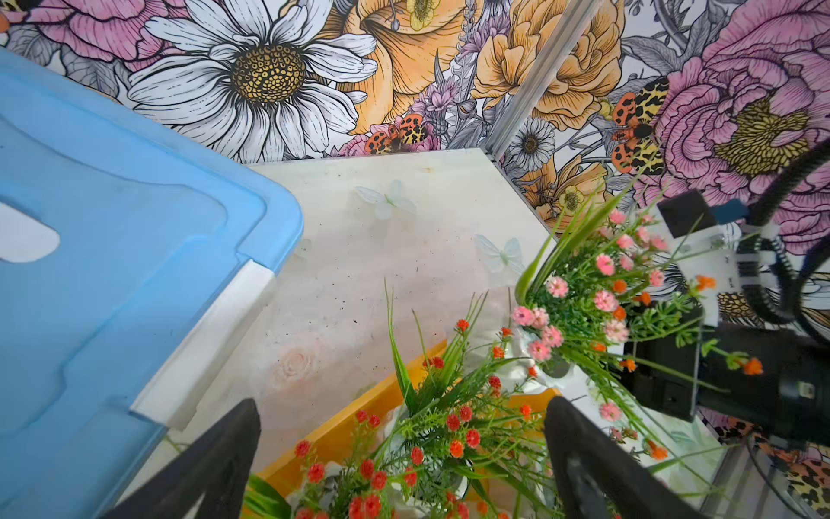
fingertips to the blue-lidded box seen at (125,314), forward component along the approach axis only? About 69 millimetres
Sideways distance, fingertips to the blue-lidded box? 158 millimetres to the left
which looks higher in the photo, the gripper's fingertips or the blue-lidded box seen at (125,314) The blue-lidded box seen at (125,314)
